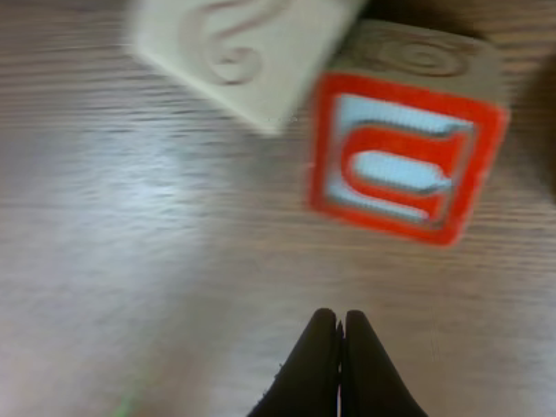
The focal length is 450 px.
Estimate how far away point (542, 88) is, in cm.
9.4
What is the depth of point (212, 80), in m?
0.077
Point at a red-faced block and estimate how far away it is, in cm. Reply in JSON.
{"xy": [413, 113], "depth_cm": 7.2}
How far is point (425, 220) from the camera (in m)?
0.082
